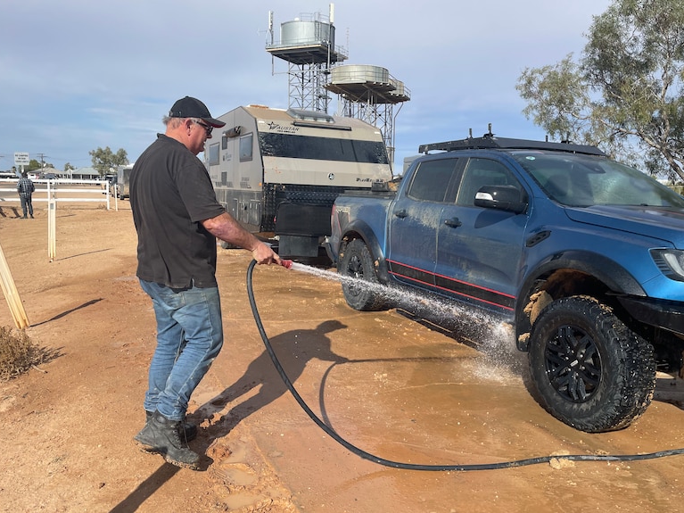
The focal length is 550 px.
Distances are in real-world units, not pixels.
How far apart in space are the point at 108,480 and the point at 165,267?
4.10ft

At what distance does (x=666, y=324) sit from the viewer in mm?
3280

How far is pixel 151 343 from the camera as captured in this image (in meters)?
5.59

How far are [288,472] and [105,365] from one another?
248cm

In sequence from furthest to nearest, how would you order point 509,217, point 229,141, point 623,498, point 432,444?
point 229,141
point 509,217
point 432,444
point 623,498

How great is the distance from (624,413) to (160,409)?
2.88 meters

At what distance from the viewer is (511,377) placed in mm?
4948

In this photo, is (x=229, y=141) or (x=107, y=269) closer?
(x=107, y=269)

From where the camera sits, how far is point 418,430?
3824 mm

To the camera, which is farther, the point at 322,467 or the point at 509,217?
the point at 509,217

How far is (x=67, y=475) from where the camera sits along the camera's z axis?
319cm

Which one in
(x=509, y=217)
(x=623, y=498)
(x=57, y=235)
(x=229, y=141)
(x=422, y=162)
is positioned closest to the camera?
(x=623, y=498)

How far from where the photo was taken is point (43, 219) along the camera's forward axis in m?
22.2

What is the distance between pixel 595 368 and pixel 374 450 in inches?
61.4

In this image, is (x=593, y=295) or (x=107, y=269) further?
(x=107, y=269)

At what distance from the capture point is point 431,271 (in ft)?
18.1

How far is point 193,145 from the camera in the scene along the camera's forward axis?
347cm

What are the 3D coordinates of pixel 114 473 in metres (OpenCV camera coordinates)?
(-1.33, 1.26, 3.23)

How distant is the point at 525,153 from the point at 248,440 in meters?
3.49

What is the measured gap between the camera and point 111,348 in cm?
542

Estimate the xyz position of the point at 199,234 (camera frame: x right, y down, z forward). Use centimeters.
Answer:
(-85, -13, 329)

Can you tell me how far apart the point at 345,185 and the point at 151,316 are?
5.75m

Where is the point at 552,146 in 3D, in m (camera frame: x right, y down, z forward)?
(2.14, -1.12, 5.62)
